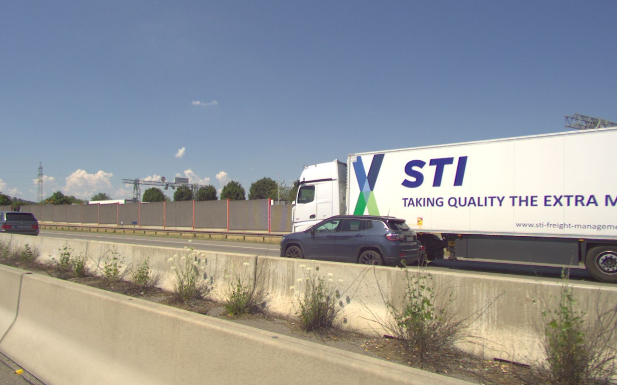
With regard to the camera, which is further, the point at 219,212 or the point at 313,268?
the point at 219,212

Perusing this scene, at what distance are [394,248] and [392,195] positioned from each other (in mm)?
4376

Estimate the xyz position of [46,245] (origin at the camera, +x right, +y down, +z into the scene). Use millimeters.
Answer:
(-7722, 1502, 11217)

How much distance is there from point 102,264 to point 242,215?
107 ft

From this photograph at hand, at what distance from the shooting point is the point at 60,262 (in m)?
9.74

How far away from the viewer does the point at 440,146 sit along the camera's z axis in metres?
13.9

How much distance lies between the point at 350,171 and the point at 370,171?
34.9 inches

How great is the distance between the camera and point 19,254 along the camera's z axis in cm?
1226

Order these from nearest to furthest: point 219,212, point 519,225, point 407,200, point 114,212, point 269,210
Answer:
point 519,225 → point 407,200 → point 269,210 → point 219,212 → point 114,212

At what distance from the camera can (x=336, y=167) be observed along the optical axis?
1632 centimetres

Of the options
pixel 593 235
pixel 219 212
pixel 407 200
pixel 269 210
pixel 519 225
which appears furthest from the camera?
pixel 219 212

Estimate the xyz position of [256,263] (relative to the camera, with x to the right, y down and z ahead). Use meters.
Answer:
(-1.86, 2.46, 14.26)

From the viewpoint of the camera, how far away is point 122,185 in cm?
5476

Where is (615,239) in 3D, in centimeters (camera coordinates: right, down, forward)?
(791, 120, 1117)

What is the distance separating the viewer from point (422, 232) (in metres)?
10.4

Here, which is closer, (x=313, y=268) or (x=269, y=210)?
(x=313, y=268)

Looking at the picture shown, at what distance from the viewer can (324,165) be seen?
16776 millimetres

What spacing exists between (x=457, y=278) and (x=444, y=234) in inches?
49.4

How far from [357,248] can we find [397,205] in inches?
156

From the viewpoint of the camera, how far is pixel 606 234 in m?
11.2

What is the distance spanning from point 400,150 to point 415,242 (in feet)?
16.8

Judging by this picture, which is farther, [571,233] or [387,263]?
[571,233]

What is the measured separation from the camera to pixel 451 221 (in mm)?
13447
